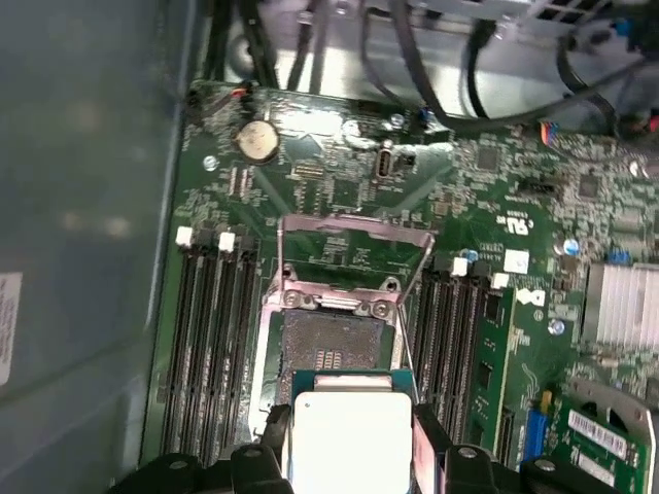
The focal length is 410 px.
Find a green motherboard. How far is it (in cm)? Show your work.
Pixel: (520, 213)
Endpoints: (166, 270), (583, 319)
Span in the image = sqrt((583 - 166)^2 + (319 - 270)^2) = 420 px
Real span: about 22.6 cm
Distance from the camera = focal length * real span / span in the image = 410 * 22.6 / 420 = 22.1 cm
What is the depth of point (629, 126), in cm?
22.3
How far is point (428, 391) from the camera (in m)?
0.216
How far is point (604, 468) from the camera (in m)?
0.167
